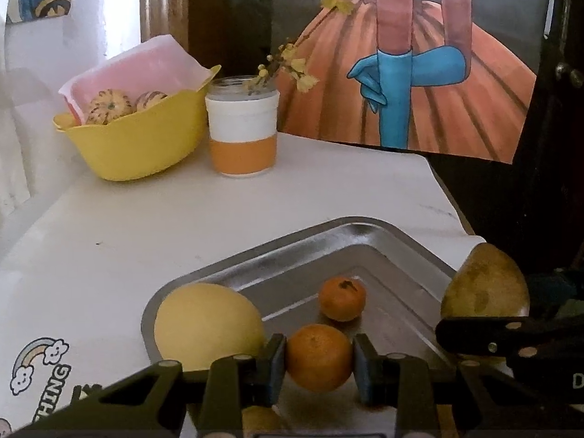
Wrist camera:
Do you have the pale yellow fruit in sight? Return a boolean.
Answer:
true
Find a small tangerine and give the pixel. If it isn't there, say absent.
Answer:
x=342, y=298
